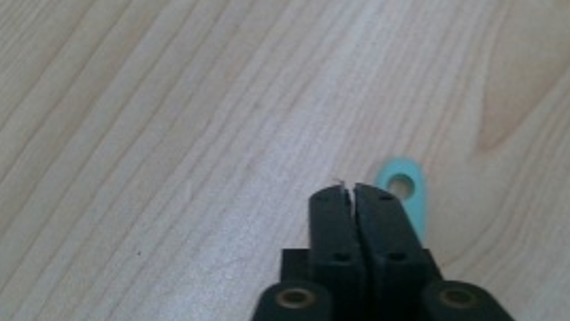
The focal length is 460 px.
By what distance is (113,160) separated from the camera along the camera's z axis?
0.14 m

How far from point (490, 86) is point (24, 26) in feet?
0.48

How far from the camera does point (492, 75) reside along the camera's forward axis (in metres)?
0.14

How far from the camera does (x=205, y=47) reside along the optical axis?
0.15m

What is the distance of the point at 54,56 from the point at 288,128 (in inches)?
3.08

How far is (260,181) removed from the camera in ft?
0.44

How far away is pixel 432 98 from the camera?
0.14m

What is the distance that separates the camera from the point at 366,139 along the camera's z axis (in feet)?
0.44

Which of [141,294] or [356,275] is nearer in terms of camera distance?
[356,275]

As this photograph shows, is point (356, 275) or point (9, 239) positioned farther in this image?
point (9, 239)

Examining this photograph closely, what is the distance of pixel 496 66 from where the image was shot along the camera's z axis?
136 mm

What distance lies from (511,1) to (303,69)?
6.6 centimetres

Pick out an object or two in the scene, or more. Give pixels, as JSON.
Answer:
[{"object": "teal spatula", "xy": [407, 196]}]

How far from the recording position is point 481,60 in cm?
13.7

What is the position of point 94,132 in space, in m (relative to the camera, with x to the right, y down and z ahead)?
(-0.058, -0.008, 0.143)

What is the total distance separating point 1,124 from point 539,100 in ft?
0.53

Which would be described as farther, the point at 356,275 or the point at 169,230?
the point at 169,230

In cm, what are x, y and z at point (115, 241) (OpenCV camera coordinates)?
(-4.9, 2.4, 13.4)
